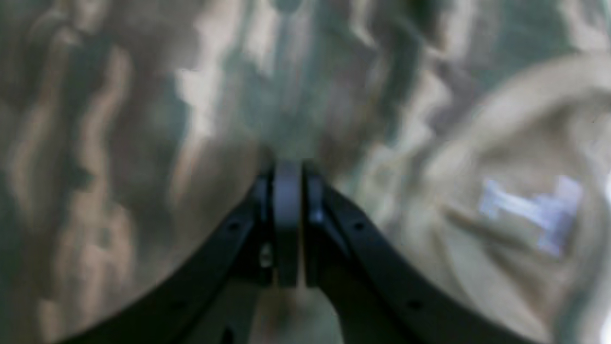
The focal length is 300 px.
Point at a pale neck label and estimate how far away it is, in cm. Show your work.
Position in the image: (529, 210)
Endpoints: (483, 190), (574, 221)
Size in pixels = √((574 − 483)² + (221 − 190)²) = 96 px
True size ≈ 5.3 cm
Distance = focal length × true size ÷ size in pixels = 300 × 5.3 ÷ 96 = 16.6 cm
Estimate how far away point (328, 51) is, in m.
0.155
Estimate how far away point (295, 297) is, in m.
0.156
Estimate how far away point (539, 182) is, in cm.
15.7
